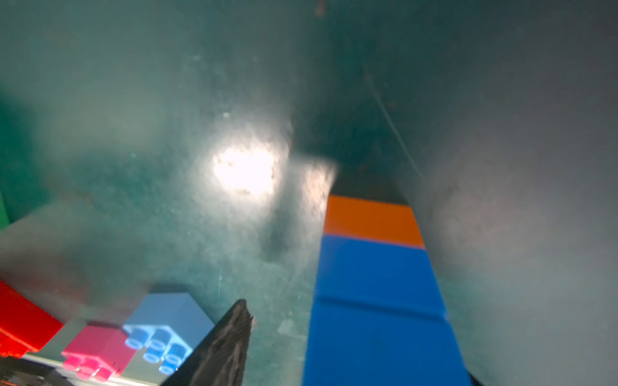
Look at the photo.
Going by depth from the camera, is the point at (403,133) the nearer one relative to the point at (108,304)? Yes
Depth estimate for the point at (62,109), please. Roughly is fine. About 8 centimetres
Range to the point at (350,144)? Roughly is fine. About 7 centimetres
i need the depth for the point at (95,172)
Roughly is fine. About 10 centimetres
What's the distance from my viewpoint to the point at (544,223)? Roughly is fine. About 8 centimetres
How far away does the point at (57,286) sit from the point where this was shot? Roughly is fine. About 16 centimetres
